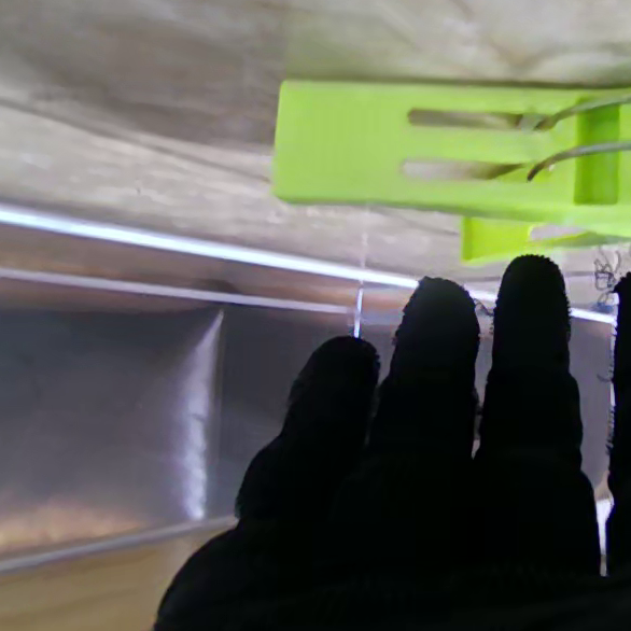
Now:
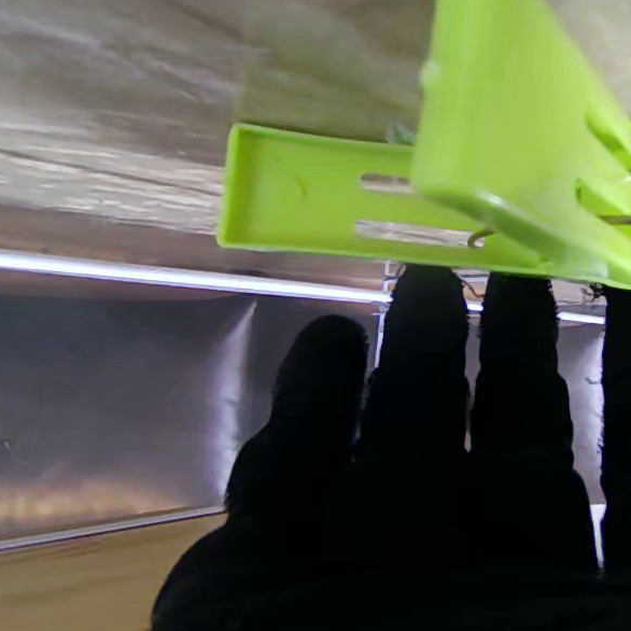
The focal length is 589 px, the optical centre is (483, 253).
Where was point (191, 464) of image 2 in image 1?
[156, 484]
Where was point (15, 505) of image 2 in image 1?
out of view
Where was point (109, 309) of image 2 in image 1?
[65, 321]
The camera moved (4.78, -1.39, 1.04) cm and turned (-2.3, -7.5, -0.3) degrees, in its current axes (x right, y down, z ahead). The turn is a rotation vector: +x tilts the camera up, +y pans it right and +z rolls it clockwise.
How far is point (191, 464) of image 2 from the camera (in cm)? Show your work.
In image 1: (156, 484)
Lens distortion: small
With the camera's turn undone = (156, 484) rotated by (2.3, 7.5, 0.3) degrees = (253, 443)
Shift in x = 253 - 191 = 62 px
Pixels from centre = 253 - 483 = -230 px
Depth = (focal length * move right - pixels from centre * move ahead) / shift = (589 * 4.78 - (-230) * 1.04) / 62 = (2815.42 - (-239.2)) / 62 = 3054.62 / 62 = 49.3 cm
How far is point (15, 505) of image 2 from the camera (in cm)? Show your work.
In image 1: out of view, so can't triangulate
Depth: about 43.5 cm
